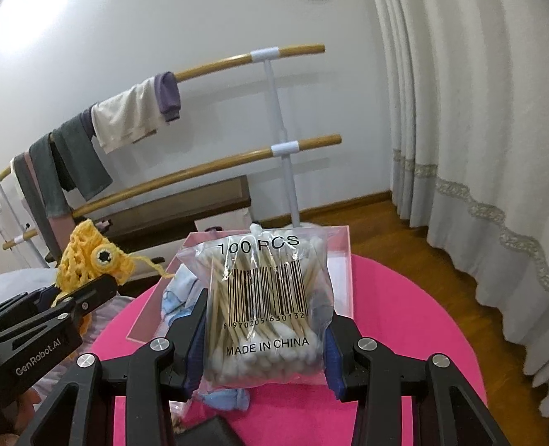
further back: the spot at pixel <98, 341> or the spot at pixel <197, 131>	spot at pixel <197, 131>
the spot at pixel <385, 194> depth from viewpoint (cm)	183.0
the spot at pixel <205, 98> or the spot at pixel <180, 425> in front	spot at pixel <180, 425>
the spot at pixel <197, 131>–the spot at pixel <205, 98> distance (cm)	20.9
